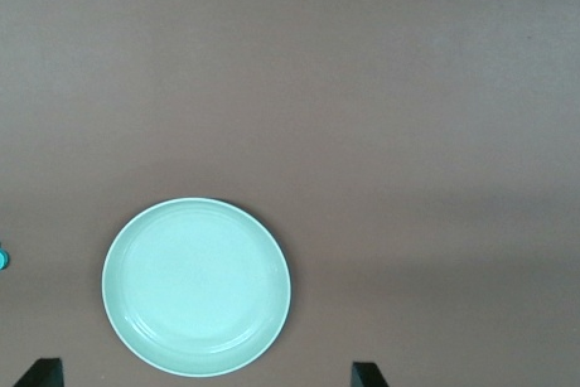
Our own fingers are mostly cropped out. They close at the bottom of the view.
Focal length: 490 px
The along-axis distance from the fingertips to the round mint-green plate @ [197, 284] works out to 35.9 cm.
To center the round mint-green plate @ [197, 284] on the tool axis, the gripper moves 3.6 cm to the left and 7.9 cm down.
